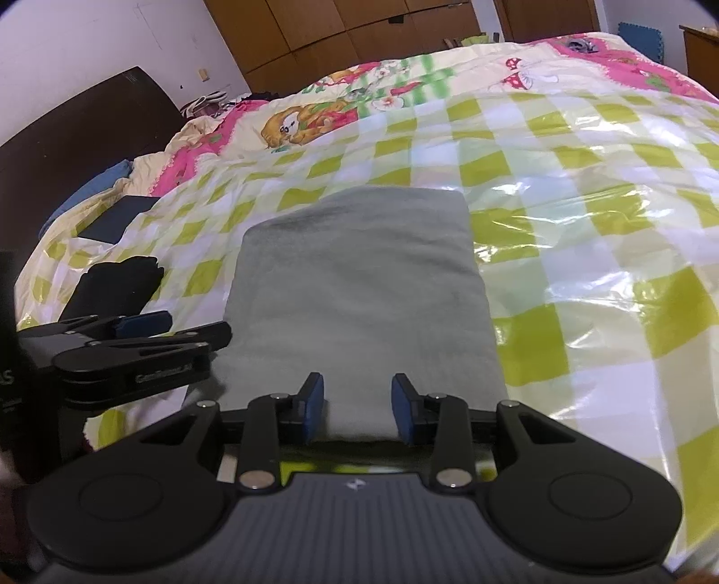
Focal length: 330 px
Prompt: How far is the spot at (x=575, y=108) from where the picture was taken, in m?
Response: That's 0.332 m.

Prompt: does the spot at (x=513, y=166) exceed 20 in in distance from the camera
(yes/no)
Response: No

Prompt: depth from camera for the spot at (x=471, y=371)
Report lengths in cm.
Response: About 16.1 cm from the camera.

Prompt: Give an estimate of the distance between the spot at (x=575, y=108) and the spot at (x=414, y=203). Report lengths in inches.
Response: About 13.1 in apart.

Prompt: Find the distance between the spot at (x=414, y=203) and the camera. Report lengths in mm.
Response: Around 262 mm.

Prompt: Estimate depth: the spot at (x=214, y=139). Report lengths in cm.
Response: Estimated at 101.3 cm.

